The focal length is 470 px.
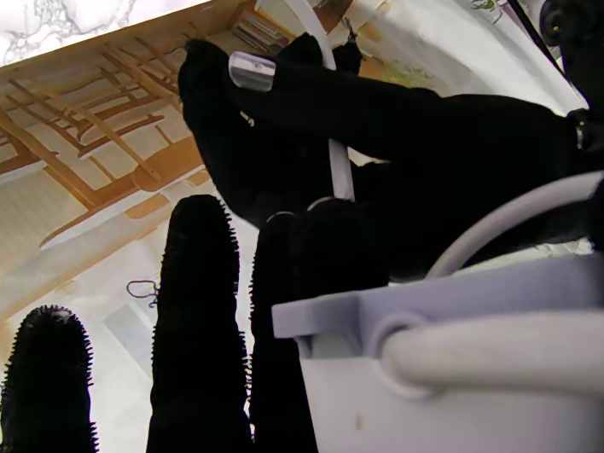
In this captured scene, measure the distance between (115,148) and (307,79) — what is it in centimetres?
63.2

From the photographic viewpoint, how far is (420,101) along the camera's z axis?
154mm

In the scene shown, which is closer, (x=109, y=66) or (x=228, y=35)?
(x=109, y=66)

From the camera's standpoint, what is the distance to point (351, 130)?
15.3 centimetres

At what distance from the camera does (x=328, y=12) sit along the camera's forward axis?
1147 millimetres

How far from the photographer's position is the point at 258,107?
155 mm

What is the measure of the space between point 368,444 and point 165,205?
65.2 centimetres

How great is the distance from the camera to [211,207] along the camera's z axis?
4.60 inches

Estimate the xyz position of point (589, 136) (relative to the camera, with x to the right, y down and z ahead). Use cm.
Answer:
(11.0, -3.4, 17.8)

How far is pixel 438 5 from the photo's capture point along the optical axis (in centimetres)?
115.6

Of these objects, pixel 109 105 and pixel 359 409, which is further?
pixel 109 105

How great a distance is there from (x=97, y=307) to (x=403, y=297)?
587 millimetres

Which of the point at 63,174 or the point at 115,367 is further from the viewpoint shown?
the point at 63,174

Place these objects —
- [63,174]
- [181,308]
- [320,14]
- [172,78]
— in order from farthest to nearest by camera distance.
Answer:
[320,14] > [172,78] > [63,174] > [181,308]

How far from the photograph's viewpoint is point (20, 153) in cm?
65.9

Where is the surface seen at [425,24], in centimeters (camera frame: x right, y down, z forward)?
(30.8, -50.6, 116.7)

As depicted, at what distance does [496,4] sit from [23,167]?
3.736 ft

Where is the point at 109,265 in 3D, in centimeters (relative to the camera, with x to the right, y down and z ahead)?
(-25.1, 5.1, 60.8)

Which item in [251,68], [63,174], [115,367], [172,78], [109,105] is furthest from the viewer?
[172,78]

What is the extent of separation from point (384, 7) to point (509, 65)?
1.128 ft

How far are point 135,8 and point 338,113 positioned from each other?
41.5 cm

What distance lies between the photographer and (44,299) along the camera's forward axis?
1.843 feet

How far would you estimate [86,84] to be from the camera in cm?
78.9
